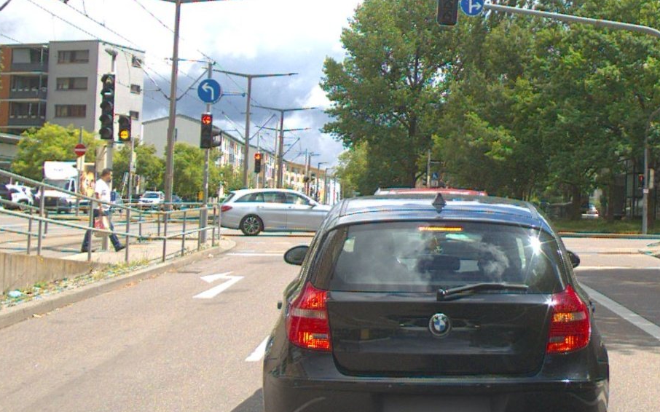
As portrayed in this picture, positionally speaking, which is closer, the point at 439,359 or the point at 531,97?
the point at 439,359

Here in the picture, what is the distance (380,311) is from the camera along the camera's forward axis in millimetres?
5314

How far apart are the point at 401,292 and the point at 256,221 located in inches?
1254

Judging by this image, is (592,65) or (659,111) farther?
(592,65)

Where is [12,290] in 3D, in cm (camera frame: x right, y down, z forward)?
(-367, 93, 1419)

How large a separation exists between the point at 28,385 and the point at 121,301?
619cm

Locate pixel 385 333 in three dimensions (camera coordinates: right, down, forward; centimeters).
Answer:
(25, 54, 526)

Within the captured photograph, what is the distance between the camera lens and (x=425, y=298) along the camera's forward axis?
534 cm

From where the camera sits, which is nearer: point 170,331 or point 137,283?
point 170,331

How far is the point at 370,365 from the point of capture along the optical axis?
527 cm

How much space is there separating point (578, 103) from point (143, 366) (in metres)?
49.0

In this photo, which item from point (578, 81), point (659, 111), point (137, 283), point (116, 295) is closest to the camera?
point (116, 295)

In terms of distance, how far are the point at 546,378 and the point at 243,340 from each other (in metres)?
6.48

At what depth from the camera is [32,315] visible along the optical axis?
1313 centimetres

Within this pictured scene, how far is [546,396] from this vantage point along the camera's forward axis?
529 centimetres

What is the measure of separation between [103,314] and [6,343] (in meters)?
2.58

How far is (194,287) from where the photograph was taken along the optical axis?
17.6 metres

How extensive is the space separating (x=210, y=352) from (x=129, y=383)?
1.84 m

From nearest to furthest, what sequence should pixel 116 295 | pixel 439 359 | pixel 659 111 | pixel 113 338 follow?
pixel 439 359 < pixel 113 338 < pixel 116 295 < pixel 659 111

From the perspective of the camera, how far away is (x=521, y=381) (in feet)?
17.2

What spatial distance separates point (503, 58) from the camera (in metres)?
69.3

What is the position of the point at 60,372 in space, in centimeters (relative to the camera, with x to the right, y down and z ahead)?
(-212, 125, 963)

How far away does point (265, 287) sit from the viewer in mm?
17644
